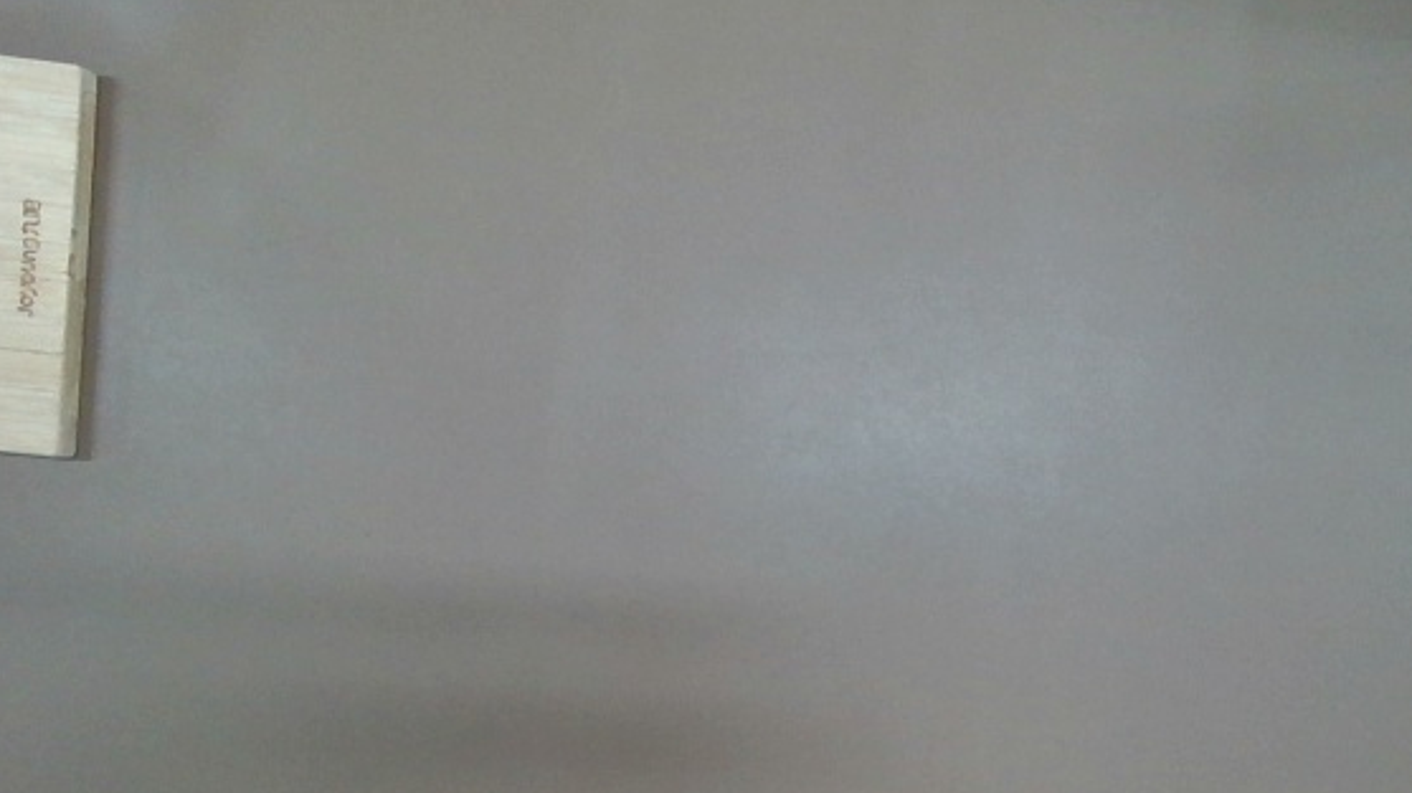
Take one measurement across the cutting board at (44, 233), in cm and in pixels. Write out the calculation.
Physical span ≈ 23.8 cm
Edges: (44, 62), (44, 457)
Span in pixels = 457 - 62 = 395 px
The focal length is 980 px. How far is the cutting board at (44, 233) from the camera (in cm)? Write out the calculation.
Distance from the camera = focal length · physical span / span in pixels = 980 · 23.8 / 395 = 59.0 cm
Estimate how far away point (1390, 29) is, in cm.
63.0
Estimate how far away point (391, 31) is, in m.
0.608
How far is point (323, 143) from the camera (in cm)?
61.0
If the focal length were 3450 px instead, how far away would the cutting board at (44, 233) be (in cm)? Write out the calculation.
Distance from the camera = focal length · physical span / span in pixels = 3450 · 23.8 / 395 = 207.9 cm
